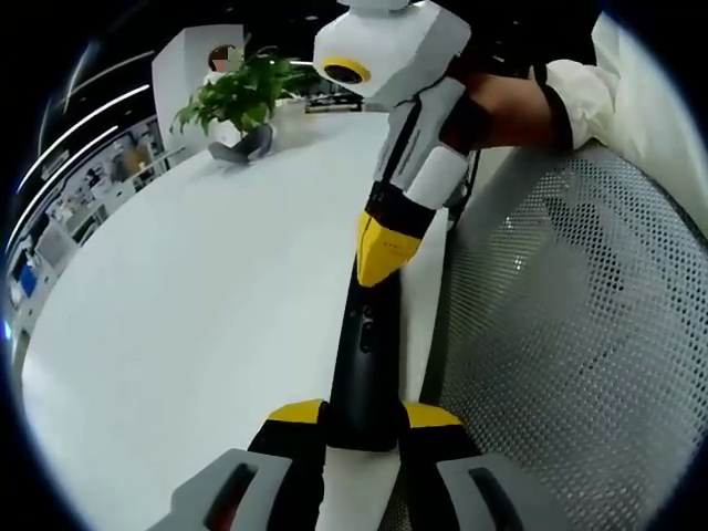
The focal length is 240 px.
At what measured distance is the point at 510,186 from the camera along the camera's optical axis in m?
0.15

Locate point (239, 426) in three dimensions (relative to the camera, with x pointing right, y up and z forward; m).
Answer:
(-0.079, -0.089, 0.110)

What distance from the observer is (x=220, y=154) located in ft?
1.29

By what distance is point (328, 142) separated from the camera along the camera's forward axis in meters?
0.53

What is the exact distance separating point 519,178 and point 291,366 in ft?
0.72

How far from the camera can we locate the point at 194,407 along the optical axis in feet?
0.37

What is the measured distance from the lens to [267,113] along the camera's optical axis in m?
0.44

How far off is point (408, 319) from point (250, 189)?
33.9 centimetres

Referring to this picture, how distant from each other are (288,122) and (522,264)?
628mm

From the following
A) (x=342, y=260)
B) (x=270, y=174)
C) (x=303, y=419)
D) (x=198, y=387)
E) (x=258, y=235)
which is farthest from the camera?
(x=270, y=174)

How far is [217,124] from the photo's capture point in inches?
17.96

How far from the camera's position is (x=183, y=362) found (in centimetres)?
13.6

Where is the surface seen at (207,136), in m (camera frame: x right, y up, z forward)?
(-0.497, 0.460, 0.497)

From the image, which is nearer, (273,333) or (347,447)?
(347,447)

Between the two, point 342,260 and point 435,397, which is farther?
point 342,260

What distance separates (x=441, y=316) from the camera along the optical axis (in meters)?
0.17

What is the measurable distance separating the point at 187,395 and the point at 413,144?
0.21m

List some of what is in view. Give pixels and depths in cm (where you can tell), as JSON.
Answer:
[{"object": "potted plant", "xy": [238, 94]}, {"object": "white desk", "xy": [199, 299], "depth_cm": 18.0}, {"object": "remote control", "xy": [363, 371], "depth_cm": 12.3}]
